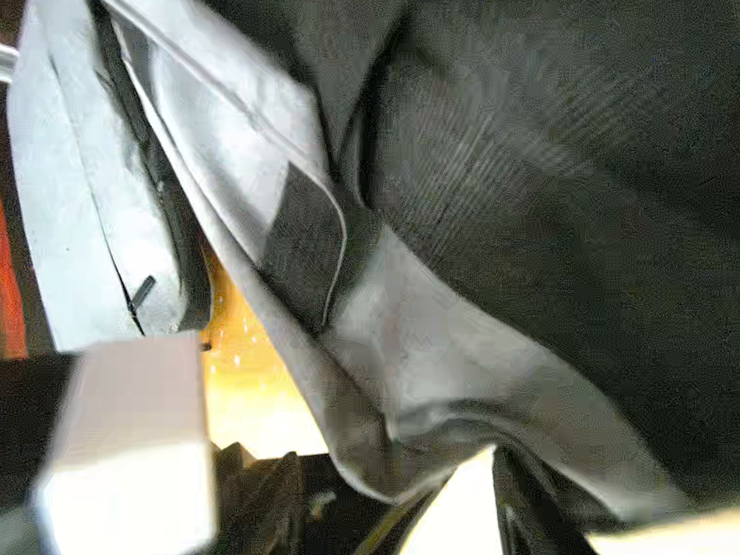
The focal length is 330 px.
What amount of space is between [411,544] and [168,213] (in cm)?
27.7

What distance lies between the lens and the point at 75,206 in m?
0.344

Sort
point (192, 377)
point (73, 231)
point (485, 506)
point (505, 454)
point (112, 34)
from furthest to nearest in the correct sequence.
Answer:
point (73, 231) > point (112, 34) > point (485, 506) > point (505, 454) > point (192, 377)

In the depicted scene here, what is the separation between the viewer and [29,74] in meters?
0.383

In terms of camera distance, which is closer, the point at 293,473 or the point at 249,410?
the point at 293,473

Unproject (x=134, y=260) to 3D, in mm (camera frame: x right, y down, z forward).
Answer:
(-203, -13, 294)

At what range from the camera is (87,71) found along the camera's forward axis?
28.9 cm

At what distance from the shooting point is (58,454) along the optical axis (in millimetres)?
53

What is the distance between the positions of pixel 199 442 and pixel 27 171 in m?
0.554

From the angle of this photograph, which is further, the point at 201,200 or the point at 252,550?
the point at 201,200

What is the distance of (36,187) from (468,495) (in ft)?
1.786

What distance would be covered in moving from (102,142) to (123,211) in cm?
5.8

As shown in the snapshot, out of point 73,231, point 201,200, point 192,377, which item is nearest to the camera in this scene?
point 192,377

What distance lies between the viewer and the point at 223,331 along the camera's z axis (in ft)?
0.976

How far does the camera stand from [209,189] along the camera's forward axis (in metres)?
0.181

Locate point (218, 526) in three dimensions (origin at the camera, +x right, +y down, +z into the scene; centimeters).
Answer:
(-3.0, 4.6, 6.6)

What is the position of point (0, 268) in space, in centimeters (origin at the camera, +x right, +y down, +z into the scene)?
(-61.1, -1.4, 57.3)

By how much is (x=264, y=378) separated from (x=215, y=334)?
7.5 cm

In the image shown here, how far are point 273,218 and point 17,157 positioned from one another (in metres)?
0.507

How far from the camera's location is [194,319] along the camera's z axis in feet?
0.935

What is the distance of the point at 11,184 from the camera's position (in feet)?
1.931

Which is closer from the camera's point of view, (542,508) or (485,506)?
(542,508)

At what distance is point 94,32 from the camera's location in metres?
0.277
